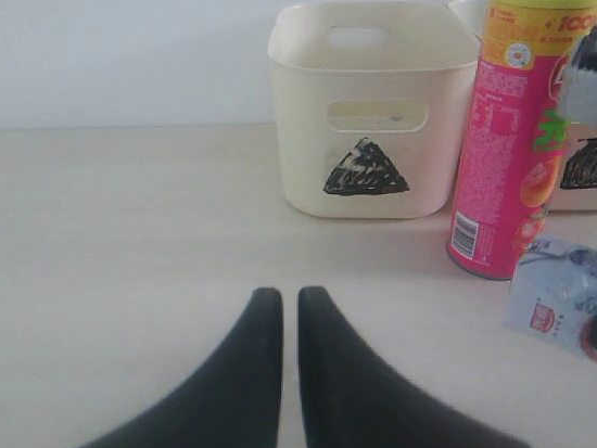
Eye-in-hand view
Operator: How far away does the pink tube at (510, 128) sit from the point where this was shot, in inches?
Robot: 14.0 in
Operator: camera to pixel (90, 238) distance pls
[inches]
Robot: 19.1 in
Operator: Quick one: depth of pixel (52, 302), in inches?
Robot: 16.4 in
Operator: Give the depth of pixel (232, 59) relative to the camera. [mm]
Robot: 655 mm
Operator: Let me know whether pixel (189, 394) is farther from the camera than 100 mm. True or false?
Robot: false
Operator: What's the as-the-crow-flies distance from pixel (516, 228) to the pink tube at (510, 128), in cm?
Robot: 7.8 cm
